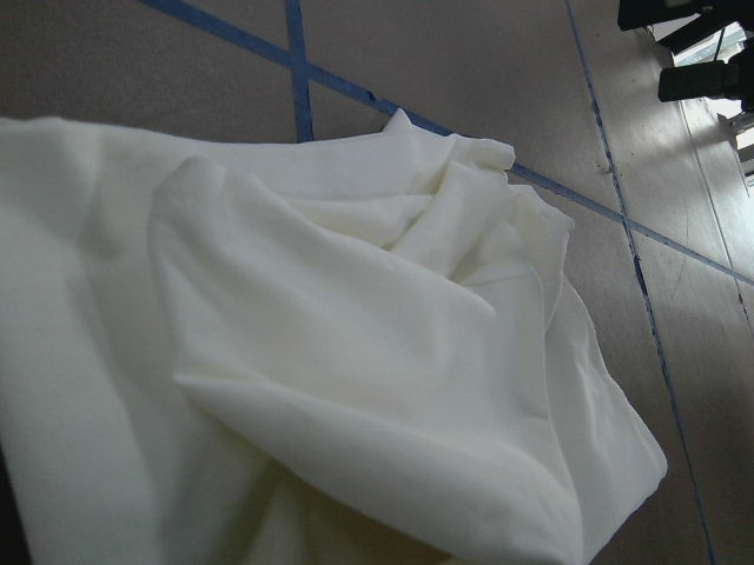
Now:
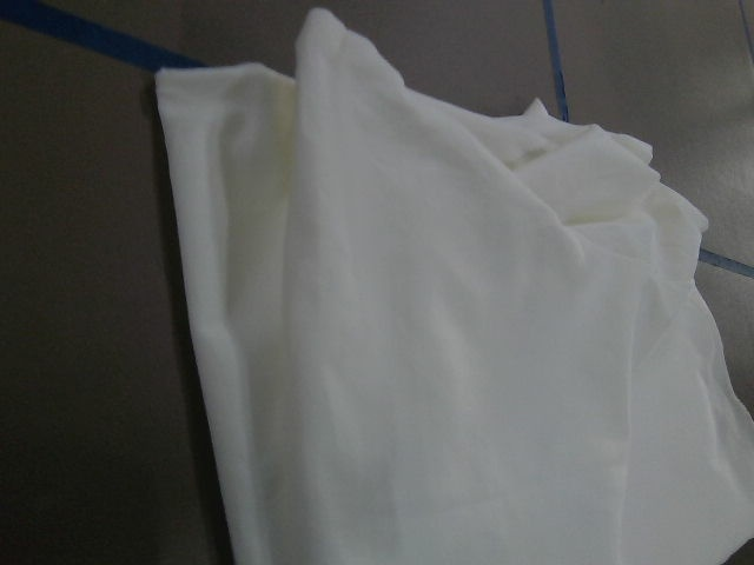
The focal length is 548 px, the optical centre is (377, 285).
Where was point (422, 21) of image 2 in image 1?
out of view
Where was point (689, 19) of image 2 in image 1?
out of view
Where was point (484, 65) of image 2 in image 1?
out of view
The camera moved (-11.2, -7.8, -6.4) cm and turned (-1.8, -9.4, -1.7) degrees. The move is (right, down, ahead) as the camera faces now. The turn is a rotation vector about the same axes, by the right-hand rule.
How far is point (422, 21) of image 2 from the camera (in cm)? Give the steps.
Same point in image 1: out of view, so can't triangulate
Depth by eye ≈ 28.4 cm
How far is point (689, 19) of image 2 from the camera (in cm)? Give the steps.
Same point in image 1: out of view, so can't triangulate
Depth by eye ≈ 53.6 cm
